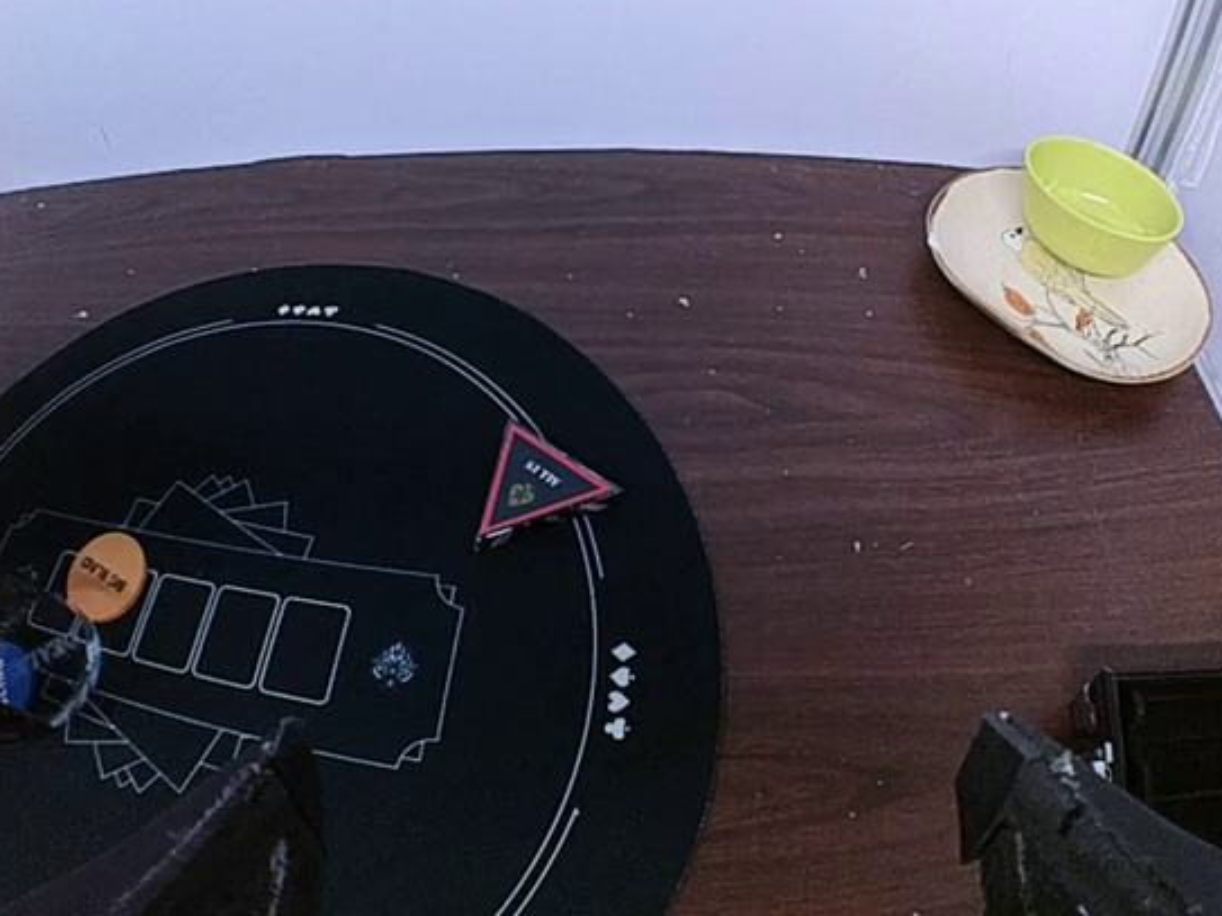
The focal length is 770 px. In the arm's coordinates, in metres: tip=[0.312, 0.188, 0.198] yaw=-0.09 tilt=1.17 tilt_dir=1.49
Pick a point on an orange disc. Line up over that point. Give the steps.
Orange disc: at (109, 568)
Where the gripper would land: (665, 885)
Offset right in the picture ≈ -0.269 m
Offset up in the picture ≈ 0.116 m
Picture right, in the arm's axes = (cos(yaw), sin(yaw)) = (cos(-0.09), sin(-0.09)) = (0.996, -0.090)
Picture up, in the arm's axes = (-sin(yaw), cos(yaw)) = (0.090, 0.996)
Move = offset right · picture right + offset up · picture up = -0.269 · (0.996, -0.090) + 0.116 · (0.090, 0.996) = (-0.257, 0.140) m
Goal = tip + move = (0.312, 0.188) + (-0.257, 0.140) = (0.055, 0.328) m
Length of the move = √((-0.257)² + 0.140²) = 0.293 m
Lined up before the move (within 0.02 m)? 0.293 ≥ 0.02, so no
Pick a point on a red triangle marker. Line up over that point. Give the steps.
Red triangle marker: at (543, 482)
Where the gripper would land: (665, 885)
Offset right in the picture ≈ -0.050 m
Offset up in the picture ≈ 0.170 m
Picture right, in the arm's axes = (cos(yaw), sin(yaw)) = (cos(-0.09), sin(-0.09)) = (0.996, -0.090)
Picture up, in the arm's axes = (-sin(yaw), cos(yaw)) = (0.090, 0.996)
Move = offset right · picture right + offset up · picture up = -0.050 · (0.996, -0.090) + 0.170 · (0.090, 0.996) = (-0.035, 0.174) m
Goal = tip + move = (0.312, 0.188) + (-0.035, 0.174) = (0.277, 0.362) m
Length of the move = √((-0.035)² + 0.174²) = 0.177 m
Lined up before the move (within 0.02 m)? 0.177 ≥ 0.02, so no
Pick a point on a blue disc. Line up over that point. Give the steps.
Blue disc: at (3, 678)
Where the gripper would land: (665, 885)
Offset right in the picture ≈ -0.298 m
Offset up in the picture ≈ 0.043 m
Picture right, in the arm's axes = (cos(yaw), sin(yaw)) = (cos(-0.09), sin(-0.09)) = (0.996, -0.090)
Picture up, in the arm's axes = (-sin(yaw), cos(yaw)) = (0.090, 0.996)
Move = offset right · picture right + offset up · picture up = -0.298 · (0.996, -0.090) + 0.043 · (0.090, 0.996) = (-0.293, 0.070) m
Goal = tip + move = (0.312, 0.188) + (-0.293, 0.070) = (0.019, 0.258) m
Length of the move = √((-0.293)² + 0.070²) = 0.301 m
Lined up before the move (within 0.02 m)? 0.301 ≥ 0.02, so no
